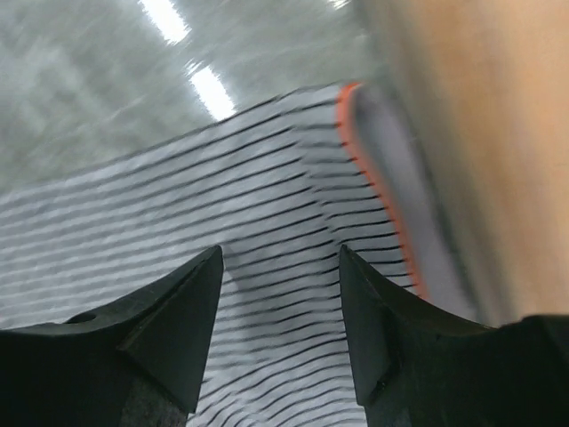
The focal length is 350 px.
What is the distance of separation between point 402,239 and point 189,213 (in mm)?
92

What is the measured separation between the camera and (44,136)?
0.494 ft

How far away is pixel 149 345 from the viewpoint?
0.075m

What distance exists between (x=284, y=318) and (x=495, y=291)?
94 mm

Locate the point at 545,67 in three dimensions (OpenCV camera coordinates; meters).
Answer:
(0.085, -0.048, 0.115)

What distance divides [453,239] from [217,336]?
0.398 feet

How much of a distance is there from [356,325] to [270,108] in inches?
3.32

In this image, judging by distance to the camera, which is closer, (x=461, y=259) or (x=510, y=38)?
(x=510, y=38)

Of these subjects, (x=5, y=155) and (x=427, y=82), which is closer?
(x=427, y=82)

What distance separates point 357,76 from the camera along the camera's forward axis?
0.417ft

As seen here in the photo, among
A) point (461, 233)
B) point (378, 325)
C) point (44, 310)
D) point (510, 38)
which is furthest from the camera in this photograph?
point (44, 310)

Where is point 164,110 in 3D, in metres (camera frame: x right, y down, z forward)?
(-0.051, -0.041, 0.140)

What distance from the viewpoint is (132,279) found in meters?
0.171

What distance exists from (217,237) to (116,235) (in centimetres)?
4.9

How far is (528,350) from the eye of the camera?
0.034 meters

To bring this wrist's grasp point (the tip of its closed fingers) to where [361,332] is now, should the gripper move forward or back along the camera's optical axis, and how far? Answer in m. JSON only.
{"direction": "back", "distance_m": 0.052}

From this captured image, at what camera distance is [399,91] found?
0.416ft

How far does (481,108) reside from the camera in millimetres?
122

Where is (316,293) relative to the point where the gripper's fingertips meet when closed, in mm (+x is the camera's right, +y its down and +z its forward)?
(17, 19, 11)

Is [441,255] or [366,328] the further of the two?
[441,255]

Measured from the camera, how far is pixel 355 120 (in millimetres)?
130

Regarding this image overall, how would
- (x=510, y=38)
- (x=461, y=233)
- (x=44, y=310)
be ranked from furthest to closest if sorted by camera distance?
1. (x=44, y=310)
2. (x=461, y=233)
3. (x=510, y=38)

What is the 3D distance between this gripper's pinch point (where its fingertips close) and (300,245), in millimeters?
10

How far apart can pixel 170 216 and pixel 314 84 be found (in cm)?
8.4

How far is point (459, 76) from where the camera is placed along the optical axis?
12.0cm

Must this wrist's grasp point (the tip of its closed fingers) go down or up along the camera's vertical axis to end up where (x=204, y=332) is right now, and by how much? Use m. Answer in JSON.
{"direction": "down", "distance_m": 0.023}

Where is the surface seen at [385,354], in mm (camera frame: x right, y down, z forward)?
(20, 30, 72)
